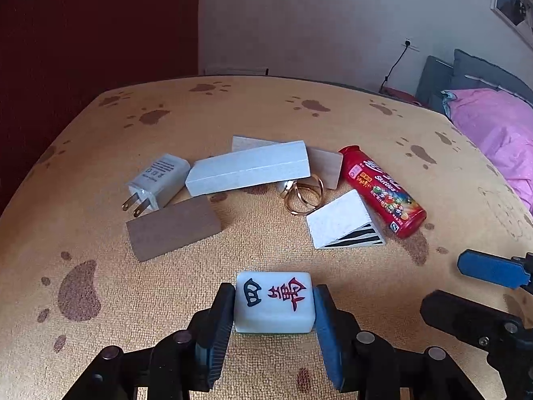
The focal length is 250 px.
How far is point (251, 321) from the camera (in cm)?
10.8
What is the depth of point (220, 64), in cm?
129.5
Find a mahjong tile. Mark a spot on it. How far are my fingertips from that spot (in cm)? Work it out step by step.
Where the fingertips would meet: at (271, 291), depth ≈ 13.1 cm
Mahjong tile: at (274, 302), depth ≈ 11.2 cm
Ahead = object depth - fingertip depth = 11.2 - 13.1 = -1.9 cm
Right of the fingertips ≈ 0.1 cm
Down from the fingertips ≈ 0.1 cm
Distance = √(ahead² + right² + down²) = √((-1.9)² + 0.1² + 0.1²) = 1.9 cm
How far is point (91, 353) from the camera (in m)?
0.098
